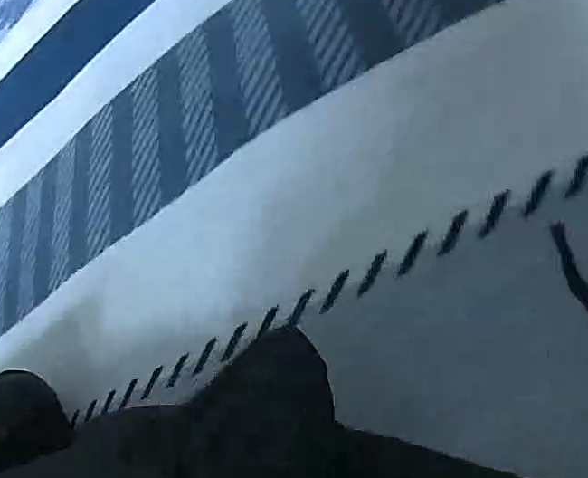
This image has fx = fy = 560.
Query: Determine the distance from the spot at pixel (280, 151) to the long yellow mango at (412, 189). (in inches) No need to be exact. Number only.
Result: no long yellow mango in this image
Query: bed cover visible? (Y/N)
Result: Y
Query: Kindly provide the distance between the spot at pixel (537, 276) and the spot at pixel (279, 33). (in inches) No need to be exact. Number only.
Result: 6
